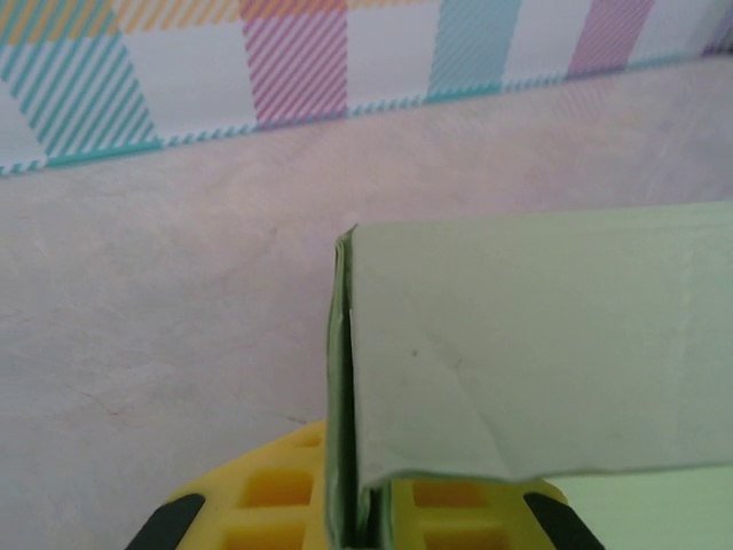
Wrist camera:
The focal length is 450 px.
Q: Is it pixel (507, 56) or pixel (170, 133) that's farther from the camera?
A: Pixel (507, 56).
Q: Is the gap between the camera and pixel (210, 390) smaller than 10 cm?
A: No.
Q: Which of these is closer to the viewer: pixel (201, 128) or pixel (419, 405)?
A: Pixel (419, 405).
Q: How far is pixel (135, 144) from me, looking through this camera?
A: ~38.6 cm.
